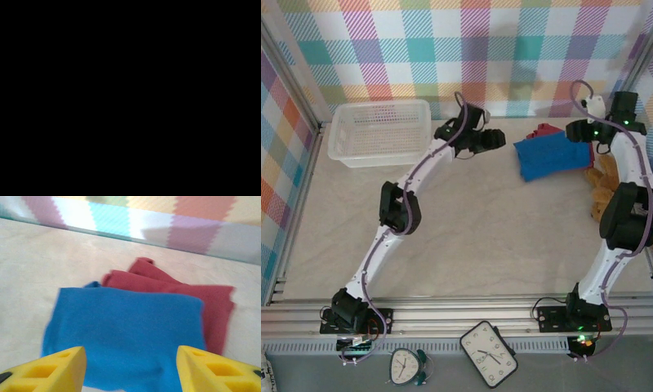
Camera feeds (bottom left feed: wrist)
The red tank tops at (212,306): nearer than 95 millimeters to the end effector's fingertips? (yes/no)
No.
